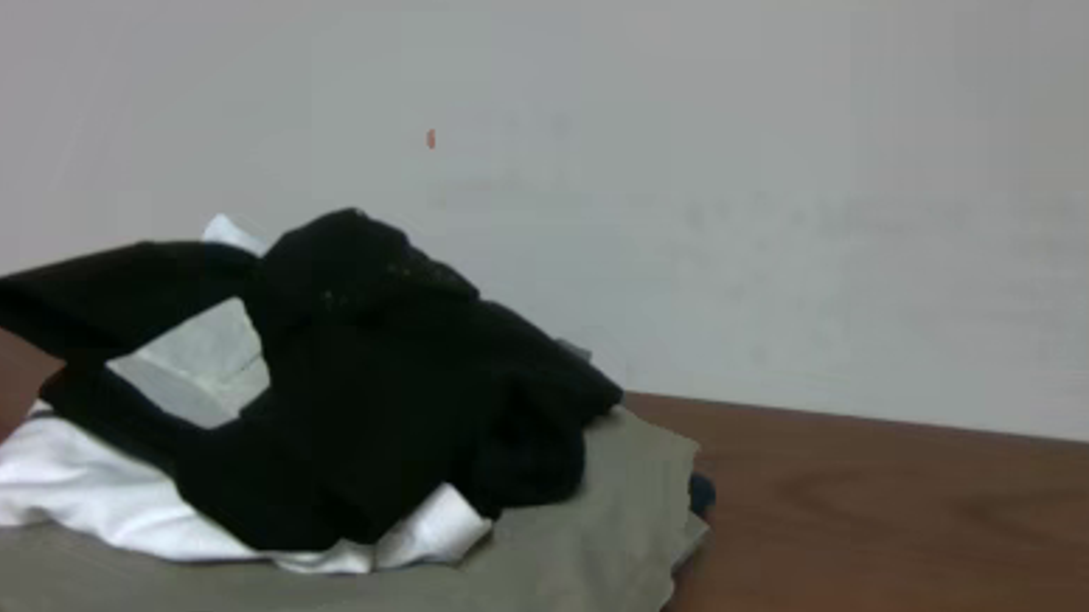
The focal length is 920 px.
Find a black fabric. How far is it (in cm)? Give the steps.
Position in the image: (425, 394)
Endpoints: (75, 422), (556, 343)
Span in pixels = √((556 - 75)² + (422 - 343)²) = 487 px
True span ≈ 20.5 cm
Depth = focal length × true span / span in pixels = 920 × 20.5 / 487 = 38.7 cm
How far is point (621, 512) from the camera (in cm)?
40.2
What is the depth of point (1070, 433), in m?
0.651
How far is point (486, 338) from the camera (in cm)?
42.1
